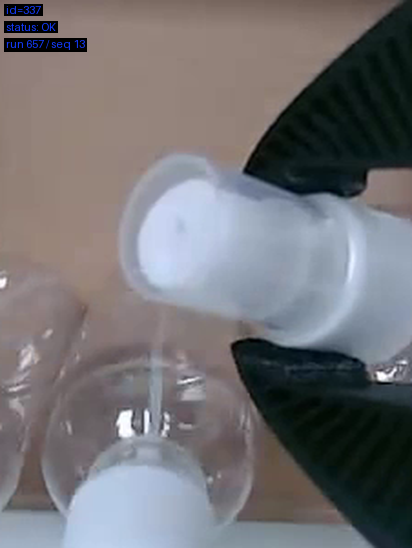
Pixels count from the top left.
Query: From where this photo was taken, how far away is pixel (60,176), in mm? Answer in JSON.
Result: {"result_mm": 232}
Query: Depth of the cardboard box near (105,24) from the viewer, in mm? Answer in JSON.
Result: {"result_mm": 221}
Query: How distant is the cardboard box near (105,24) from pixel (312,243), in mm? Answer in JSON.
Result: {"result_mm": 123}
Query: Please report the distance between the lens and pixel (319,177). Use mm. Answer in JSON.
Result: {"result_mm": 127}
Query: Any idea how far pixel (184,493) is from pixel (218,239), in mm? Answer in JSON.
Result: {"result_mm": 42}
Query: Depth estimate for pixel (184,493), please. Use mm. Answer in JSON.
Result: {"result_mm": 130}
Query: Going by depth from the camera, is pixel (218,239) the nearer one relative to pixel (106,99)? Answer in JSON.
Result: {"result": true}
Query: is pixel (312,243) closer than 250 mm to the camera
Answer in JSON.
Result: {"result": true}
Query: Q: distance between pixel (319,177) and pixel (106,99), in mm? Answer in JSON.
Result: {"result_mm": 114}
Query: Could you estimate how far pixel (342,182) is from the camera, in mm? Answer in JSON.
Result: {"result_mm": 128}
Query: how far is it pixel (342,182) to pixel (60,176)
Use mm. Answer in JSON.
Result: {"result_mm": 122}
